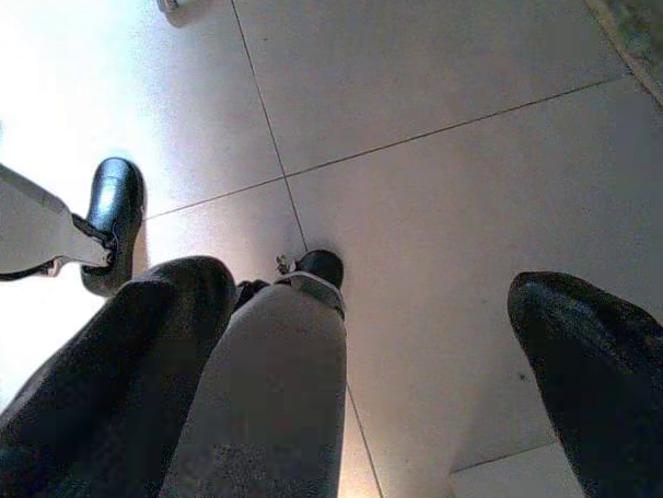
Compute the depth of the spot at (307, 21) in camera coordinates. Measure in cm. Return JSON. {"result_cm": 58.3}
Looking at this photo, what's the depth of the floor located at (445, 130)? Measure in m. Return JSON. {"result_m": 0.589}
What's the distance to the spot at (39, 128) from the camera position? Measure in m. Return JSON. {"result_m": 0.600}
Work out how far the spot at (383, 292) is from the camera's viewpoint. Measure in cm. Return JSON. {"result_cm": 60.4}
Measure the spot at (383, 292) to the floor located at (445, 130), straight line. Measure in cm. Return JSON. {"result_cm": 23.3}
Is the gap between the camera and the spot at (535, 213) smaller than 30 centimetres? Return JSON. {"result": false}
